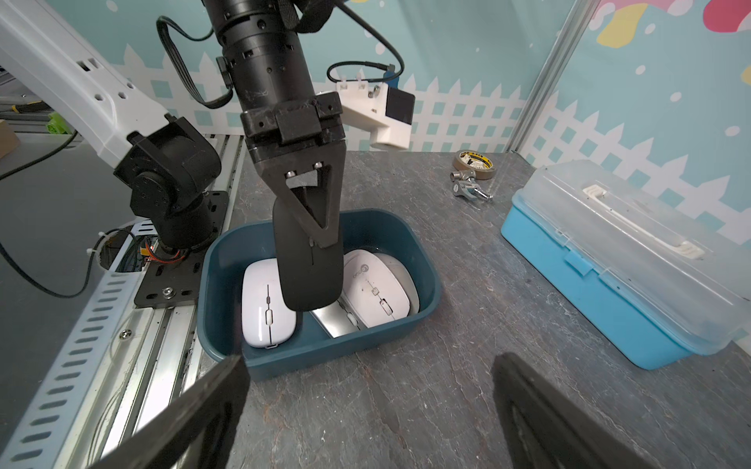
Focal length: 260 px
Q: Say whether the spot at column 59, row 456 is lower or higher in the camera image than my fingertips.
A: lower
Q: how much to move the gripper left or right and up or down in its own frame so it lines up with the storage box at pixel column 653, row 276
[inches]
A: 12.6 to the right; 3.6 down
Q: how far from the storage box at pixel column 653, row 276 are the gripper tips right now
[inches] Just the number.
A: 15.0
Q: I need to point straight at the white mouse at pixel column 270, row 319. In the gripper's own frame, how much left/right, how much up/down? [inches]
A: 4.3 to the left; 4.7 down
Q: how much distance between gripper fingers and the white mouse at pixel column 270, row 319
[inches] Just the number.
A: 8.6
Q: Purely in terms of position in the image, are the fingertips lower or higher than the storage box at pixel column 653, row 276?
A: lower
